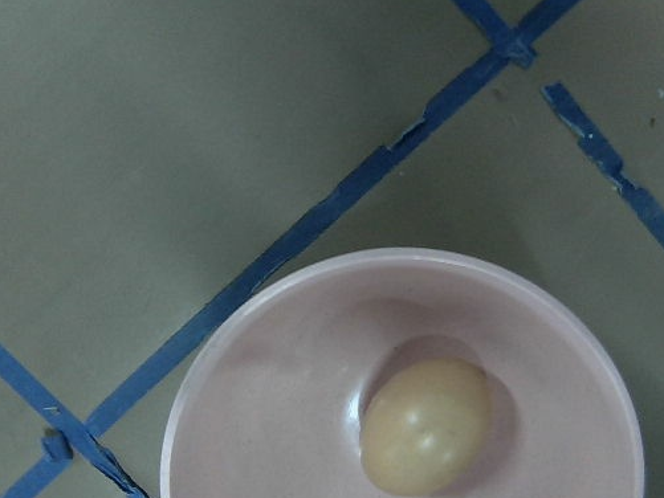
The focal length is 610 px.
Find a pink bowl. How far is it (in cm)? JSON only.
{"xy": [260, 449], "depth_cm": 23.4}
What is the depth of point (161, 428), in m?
0.257
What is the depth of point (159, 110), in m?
0.241
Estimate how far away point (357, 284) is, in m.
0.207
